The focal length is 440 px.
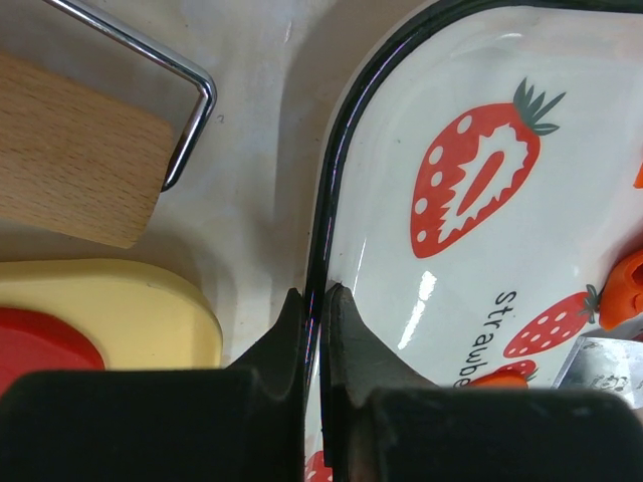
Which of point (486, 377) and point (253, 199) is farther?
point (486, 377)

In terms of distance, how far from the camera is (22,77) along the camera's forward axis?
7.7cm

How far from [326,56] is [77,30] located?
56mm

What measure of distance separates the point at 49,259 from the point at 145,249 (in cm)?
2.5

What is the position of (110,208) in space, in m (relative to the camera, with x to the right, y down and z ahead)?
(-0.042, -0.006, 0.086)

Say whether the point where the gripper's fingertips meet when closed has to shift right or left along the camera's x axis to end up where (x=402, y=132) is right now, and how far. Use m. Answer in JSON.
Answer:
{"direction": "right", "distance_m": 0.023}

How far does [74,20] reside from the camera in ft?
0.288

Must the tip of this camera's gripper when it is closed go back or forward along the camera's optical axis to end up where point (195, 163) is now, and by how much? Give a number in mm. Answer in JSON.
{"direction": "back", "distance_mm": 33}

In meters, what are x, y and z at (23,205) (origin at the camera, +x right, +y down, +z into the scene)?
(-0.056, -0.007, 0.081)

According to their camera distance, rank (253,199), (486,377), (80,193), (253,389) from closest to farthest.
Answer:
1. (253,389)
2. (80,193)
3. (253,199)
4. (486,377)

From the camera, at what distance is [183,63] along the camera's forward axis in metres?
0.099

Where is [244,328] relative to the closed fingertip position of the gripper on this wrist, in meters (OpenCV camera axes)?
(-0.029, 0.013, 0.012)

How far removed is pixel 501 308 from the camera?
0.204 metres

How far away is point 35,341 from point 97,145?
77 mm

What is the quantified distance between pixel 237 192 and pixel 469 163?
0.076 meters

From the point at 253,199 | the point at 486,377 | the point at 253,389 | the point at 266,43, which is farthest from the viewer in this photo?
the point at 486,377

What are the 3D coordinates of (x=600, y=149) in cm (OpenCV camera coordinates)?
(10.2, -3.4, 15.7)

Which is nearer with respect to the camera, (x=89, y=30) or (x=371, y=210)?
(x=89, y=30)

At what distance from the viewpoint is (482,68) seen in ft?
0.402

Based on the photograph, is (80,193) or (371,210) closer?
(80,193)

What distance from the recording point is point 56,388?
0.109ft

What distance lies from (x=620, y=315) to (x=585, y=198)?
0.307 ft

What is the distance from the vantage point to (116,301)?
0.130 m

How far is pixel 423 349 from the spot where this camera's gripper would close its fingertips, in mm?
79

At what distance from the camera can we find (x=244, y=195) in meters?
0.126

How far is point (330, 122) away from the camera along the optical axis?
121 mm

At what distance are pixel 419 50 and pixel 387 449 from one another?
4.17 inches
